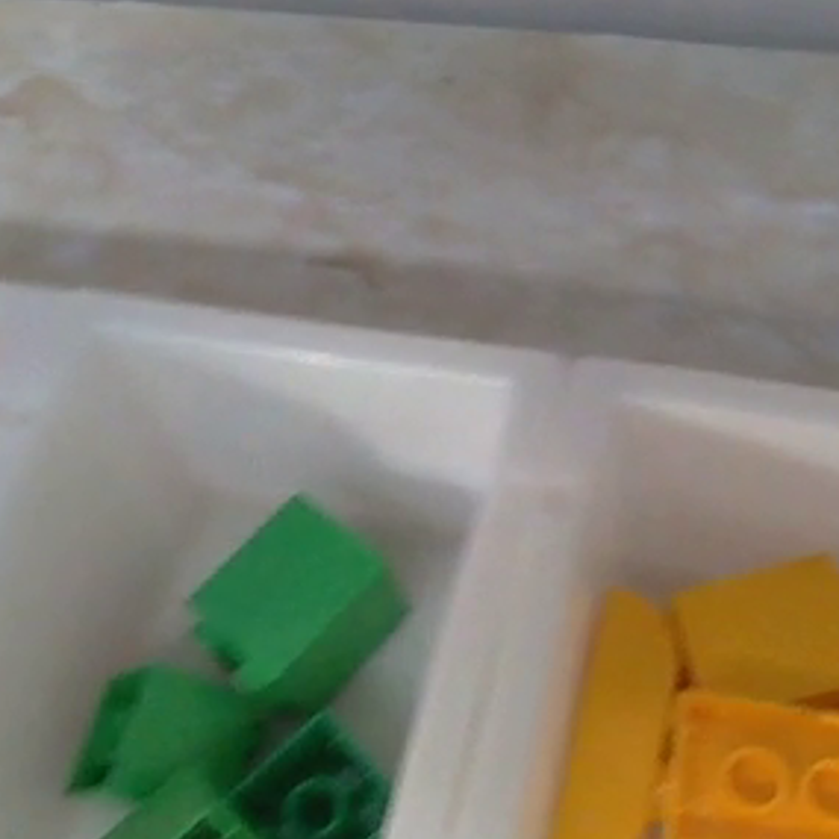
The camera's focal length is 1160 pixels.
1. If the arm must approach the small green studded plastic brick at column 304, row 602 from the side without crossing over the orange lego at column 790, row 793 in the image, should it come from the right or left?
left
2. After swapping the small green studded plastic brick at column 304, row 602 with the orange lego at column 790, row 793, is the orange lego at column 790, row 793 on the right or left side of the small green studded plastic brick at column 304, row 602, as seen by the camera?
left
